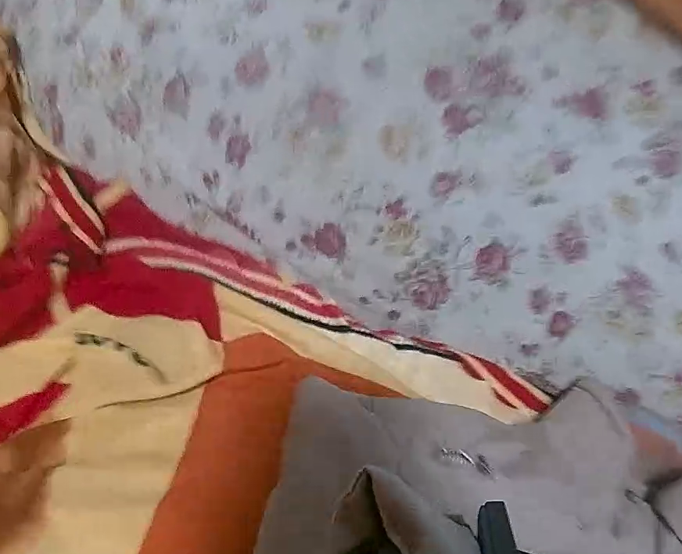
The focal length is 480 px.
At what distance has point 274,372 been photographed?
30.0 cm

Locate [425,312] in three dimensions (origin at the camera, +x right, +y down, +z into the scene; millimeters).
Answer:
(66, 27, 369)

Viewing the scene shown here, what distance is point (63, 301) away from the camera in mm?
297

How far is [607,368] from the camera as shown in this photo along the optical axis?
35.2 centimetres

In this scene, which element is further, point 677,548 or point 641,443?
point 641,443

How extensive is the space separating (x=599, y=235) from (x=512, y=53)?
6.35 inches

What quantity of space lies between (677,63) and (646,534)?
1.212 ft

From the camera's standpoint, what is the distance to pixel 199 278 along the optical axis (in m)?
0.35

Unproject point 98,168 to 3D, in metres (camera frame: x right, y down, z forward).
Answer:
(-0.216, -0.105, 0.383)

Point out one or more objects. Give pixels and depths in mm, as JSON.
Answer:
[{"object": "beige garment", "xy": [540, 478], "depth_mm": 259}, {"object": "floral bedspread", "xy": [438, 134], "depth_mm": 349}]

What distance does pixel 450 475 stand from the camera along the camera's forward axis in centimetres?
23.2

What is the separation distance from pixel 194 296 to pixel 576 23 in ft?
1.16

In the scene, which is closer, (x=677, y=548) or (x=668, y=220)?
(x=677, y=548)

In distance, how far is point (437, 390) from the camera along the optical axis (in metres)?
0.34

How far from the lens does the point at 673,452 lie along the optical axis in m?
0.31

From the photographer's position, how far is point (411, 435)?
0.25m

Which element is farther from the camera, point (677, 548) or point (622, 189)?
point (622, 189)

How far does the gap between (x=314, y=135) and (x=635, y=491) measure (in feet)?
1.17
